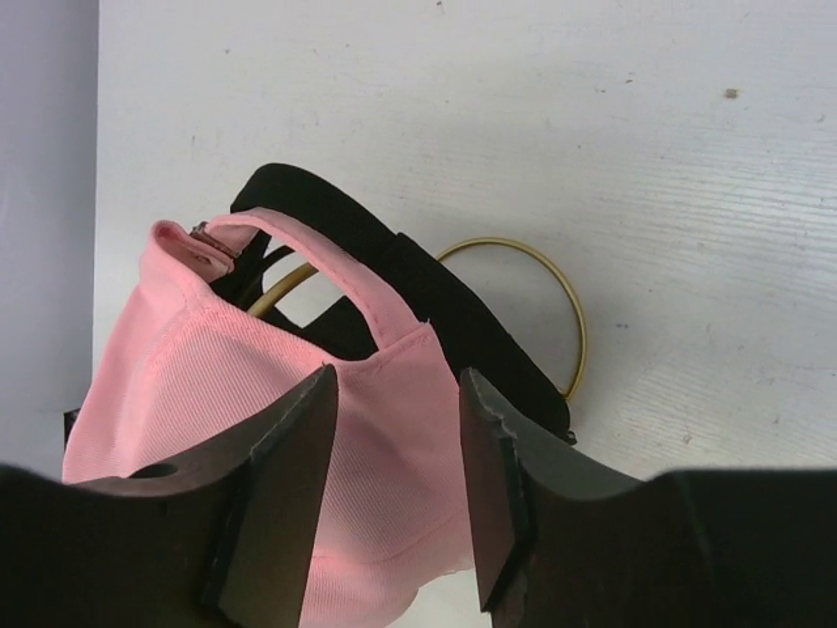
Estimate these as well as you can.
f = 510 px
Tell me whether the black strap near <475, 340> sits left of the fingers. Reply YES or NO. NO
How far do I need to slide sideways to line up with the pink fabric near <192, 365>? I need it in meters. left 0.062
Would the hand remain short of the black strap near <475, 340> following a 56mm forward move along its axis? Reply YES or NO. NO
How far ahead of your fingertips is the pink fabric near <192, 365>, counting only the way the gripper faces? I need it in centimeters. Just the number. 0.5
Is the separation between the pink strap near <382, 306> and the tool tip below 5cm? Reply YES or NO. YES
